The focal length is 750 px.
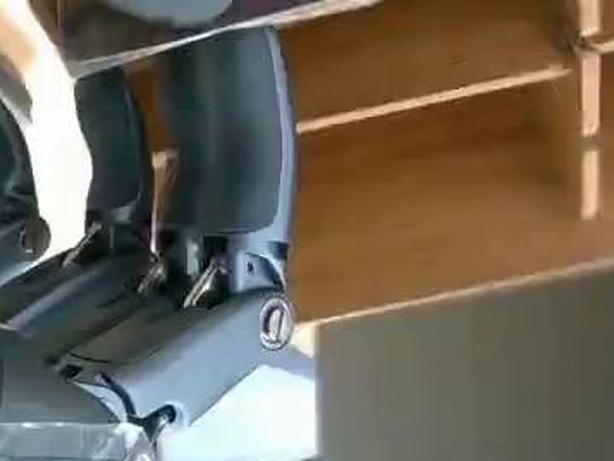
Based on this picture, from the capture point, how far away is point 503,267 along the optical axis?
0.208 m

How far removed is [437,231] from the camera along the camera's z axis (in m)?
0.218

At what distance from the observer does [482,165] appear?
220mm

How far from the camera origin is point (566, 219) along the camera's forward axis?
207 mm

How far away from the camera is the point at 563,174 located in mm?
211

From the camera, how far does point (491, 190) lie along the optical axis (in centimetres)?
21.7

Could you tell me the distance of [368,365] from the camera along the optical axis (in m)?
0.315

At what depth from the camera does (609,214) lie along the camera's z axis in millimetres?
204
